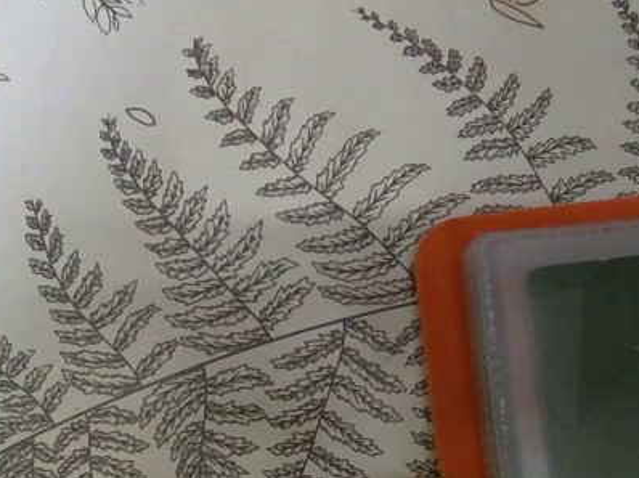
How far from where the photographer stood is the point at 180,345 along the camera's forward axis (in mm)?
96

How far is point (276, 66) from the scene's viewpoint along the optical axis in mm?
107

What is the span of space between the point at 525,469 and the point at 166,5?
9.3cm

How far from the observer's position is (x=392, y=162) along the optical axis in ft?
0.344

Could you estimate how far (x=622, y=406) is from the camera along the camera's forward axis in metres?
0.090

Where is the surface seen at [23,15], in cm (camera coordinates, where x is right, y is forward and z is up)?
(-5.0, 10.5, 3.8)

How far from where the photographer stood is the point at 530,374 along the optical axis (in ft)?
0.298

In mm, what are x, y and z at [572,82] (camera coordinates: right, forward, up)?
(42, 110, 26)

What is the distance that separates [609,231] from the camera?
9.6 cm

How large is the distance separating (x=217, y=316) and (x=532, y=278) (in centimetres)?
4.8

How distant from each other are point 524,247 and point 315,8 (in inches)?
2.07

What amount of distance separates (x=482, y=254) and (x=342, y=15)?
4.7 centimetres

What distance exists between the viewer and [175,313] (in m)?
0.097

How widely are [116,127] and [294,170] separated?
0.030 metres

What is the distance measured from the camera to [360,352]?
0.098 metres

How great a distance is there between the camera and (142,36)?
0.106m

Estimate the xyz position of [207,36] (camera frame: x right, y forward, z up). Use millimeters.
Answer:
(-19, 107, 34)

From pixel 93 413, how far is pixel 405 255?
2.17 inches
